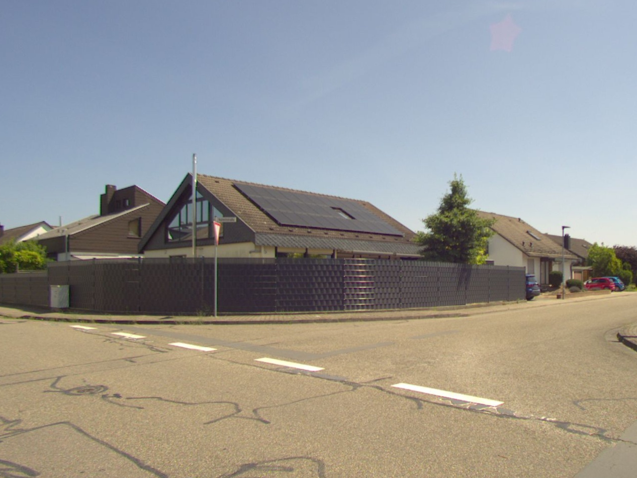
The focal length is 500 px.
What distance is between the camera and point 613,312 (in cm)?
1947

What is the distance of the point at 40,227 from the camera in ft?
182

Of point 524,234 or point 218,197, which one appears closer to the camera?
point 218,197

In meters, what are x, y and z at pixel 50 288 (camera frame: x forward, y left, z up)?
(22.60, 11.20, -2.06)

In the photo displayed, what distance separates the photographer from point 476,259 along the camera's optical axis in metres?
24.4

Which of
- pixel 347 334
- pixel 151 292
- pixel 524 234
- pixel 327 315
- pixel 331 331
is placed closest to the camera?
pixel 347 334

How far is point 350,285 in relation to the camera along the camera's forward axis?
17847 millimetres

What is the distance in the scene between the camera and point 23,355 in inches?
383

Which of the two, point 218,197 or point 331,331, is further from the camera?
point 218,197

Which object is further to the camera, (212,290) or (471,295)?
(471,295)

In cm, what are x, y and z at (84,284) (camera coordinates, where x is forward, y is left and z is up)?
(1974, 861, -167)

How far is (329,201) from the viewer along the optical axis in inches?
1317

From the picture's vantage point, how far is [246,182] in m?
30.6

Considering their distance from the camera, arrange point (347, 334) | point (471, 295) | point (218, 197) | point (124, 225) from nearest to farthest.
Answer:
1. point (347, 334)
2. point (471, 295)
3. point (218, 197)
4. point (124, 225)

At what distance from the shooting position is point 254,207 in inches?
1065

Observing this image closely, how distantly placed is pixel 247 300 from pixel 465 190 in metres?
12.1

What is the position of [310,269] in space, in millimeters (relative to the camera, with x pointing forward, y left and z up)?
(17508, 220, -1039)

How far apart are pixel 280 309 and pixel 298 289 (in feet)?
2.93

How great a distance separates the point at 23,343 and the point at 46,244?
101ft

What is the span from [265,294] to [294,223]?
9.56 meters

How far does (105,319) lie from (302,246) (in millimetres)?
10908

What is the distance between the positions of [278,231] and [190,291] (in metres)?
8.28

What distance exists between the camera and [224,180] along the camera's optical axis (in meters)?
29.5
